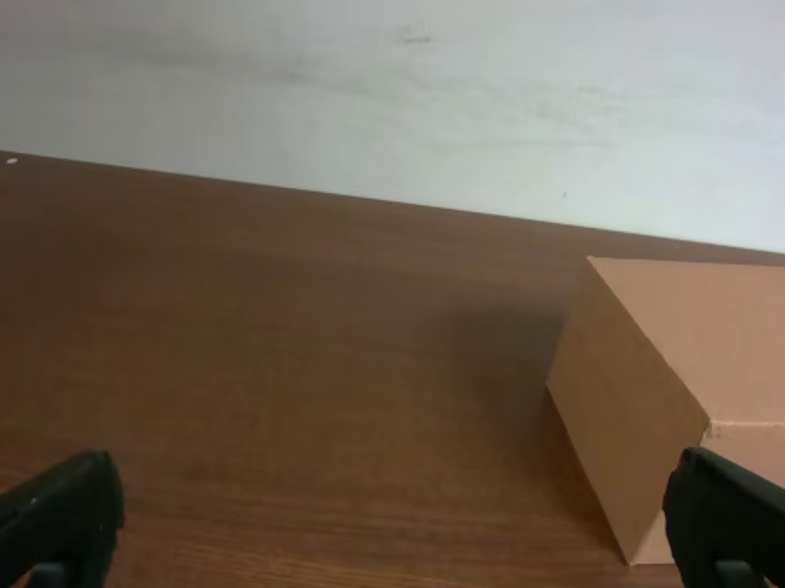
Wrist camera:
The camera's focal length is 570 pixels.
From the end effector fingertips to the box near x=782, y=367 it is 0.24 meters.
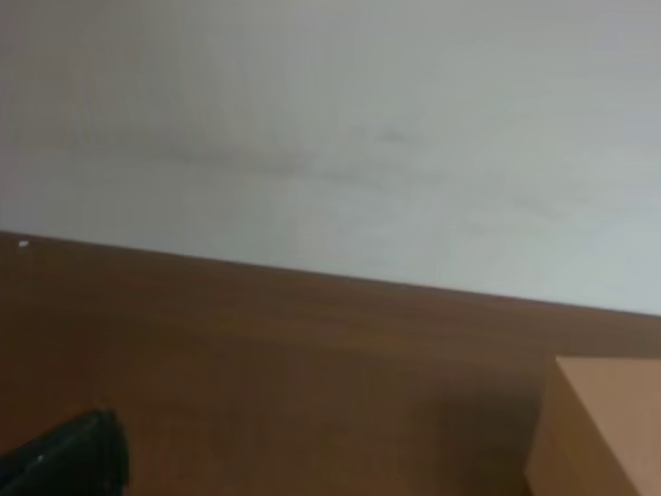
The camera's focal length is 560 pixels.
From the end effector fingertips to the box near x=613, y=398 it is 0.27 meters.
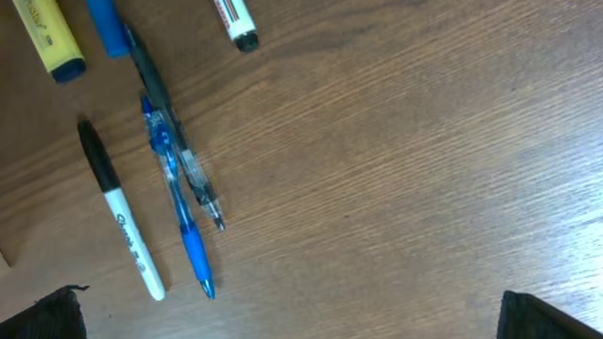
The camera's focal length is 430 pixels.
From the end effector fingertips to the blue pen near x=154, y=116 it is 0.21 meters.
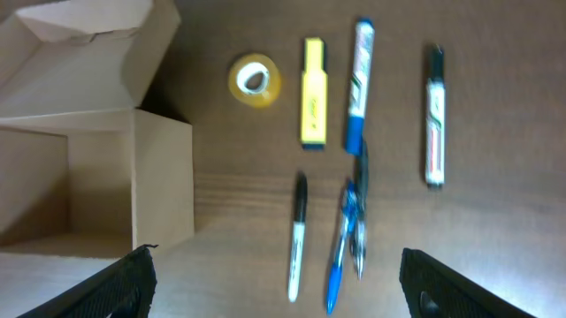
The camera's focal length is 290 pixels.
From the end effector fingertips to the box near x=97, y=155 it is 0.38 meters.
